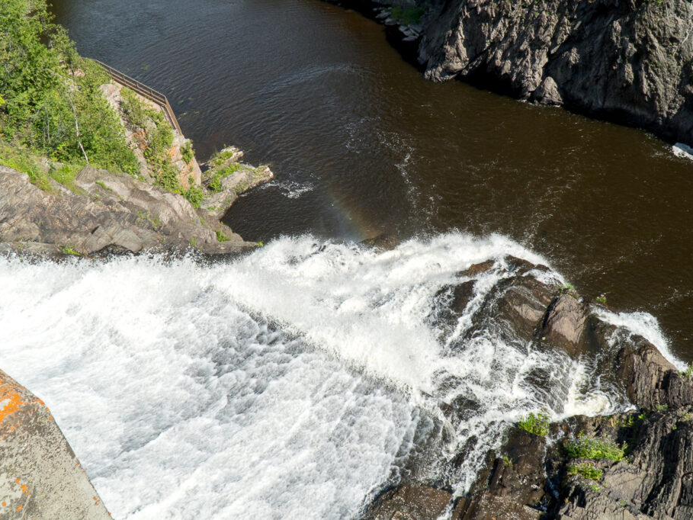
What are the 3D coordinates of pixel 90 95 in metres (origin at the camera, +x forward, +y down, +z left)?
(26.31, -8.88, 13.83)

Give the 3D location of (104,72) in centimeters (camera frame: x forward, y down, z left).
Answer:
(3273, -1258, 1629)

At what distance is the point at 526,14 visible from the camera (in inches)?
1329

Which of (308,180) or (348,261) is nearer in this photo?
(348,261)

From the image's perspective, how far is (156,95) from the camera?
35890mm

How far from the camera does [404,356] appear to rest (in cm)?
1617

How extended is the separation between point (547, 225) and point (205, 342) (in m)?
17.3

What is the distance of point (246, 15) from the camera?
50.3 metres

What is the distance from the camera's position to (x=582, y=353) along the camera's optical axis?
16.3 metres

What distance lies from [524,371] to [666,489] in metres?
4.86

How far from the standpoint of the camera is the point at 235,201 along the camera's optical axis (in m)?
28.3

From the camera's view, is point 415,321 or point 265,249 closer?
point 415,321

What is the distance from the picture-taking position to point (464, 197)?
26501 mm

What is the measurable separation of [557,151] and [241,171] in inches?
757

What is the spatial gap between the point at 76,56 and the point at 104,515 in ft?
112

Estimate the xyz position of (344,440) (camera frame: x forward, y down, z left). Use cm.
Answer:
(1362, 507, 4)

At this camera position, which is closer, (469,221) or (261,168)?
(469,221)

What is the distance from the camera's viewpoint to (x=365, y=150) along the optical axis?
3100 centimetres

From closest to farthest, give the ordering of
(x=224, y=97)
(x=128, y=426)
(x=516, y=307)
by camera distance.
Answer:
(x=128, y=426) → (x=516, y=307) → (x=224, y=97)

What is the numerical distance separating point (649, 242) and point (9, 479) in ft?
83.0

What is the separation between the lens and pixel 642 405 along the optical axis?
14.6 meters

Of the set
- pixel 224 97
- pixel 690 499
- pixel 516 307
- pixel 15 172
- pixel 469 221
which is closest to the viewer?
pixel 690 499

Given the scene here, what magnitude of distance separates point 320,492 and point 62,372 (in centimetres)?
897
